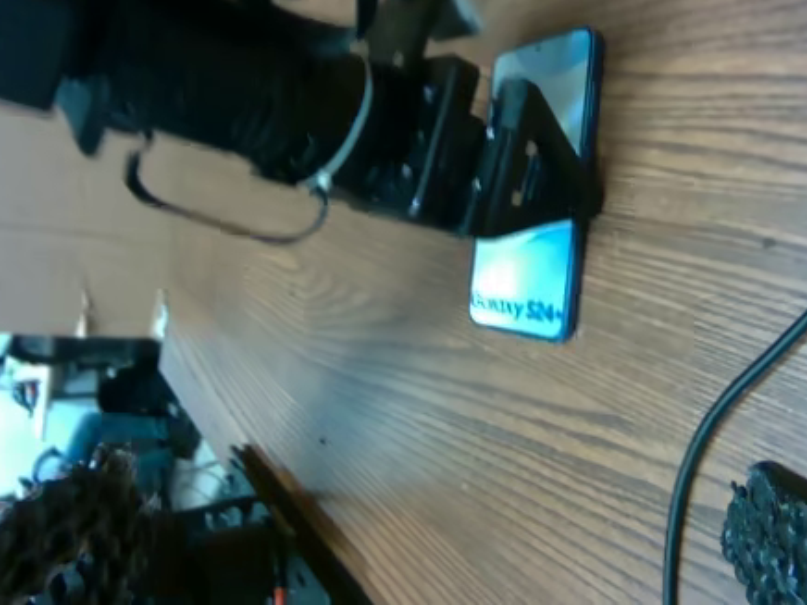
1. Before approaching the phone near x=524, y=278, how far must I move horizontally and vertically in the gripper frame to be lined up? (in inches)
1.4 to the right, 2.5 down
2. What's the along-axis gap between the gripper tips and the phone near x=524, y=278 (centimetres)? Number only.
21.5
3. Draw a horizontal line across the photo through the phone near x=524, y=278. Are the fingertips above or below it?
below
